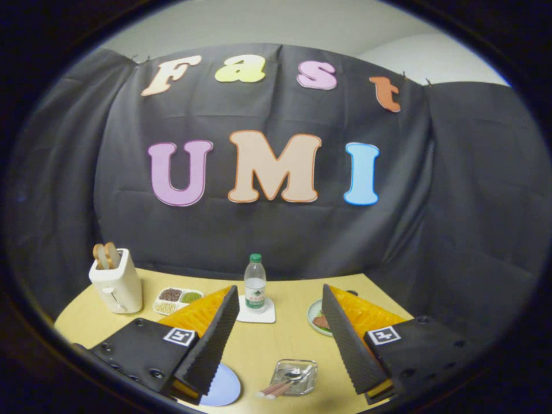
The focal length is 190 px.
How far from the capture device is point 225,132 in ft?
2.126

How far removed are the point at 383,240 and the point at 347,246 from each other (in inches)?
7.52

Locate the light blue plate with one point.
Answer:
(224, 388)

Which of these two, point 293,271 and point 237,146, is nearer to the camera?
point 237,146

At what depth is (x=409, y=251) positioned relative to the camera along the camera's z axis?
74.4 cm

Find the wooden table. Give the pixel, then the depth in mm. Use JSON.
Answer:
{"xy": [270, 340], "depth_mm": 377}

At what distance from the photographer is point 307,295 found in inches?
24.03

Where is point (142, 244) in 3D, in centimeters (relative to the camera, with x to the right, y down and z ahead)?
(-62.0, 19.0, 69.9)

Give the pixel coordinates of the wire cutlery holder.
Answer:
(292, 376)

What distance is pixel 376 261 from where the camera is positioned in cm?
79.1

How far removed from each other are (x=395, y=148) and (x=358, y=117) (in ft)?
0.786

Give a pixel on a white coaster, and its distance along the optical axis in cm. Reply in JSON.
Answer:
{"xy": [255, 317], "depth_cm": 46.7}

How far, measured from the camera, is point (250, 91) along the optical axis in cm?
61.9

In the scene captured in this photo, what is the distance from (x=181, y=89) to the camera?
585mm

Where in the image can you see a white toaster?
(115, 282)

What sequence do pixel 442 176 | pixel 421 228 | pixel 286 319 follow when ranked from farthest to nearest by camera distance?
pixel 421 228
pixel 442 176
pixel 286 319

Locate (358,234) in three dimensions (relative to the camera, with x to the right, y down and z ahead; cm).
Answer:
(36.2, 13.6, 76.5)

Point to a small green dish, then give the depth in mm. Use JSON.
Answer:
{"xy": [315, 319], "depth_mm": 447}

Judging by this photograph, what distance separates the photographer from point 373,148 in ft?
2.320

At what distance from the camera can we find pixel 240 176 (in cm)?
68.9

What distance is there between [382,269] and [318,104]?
0.941 meters

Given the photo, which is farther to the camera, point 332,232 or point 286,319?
point 332,232

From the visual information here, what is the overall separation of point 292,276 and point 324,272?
0.480 feet
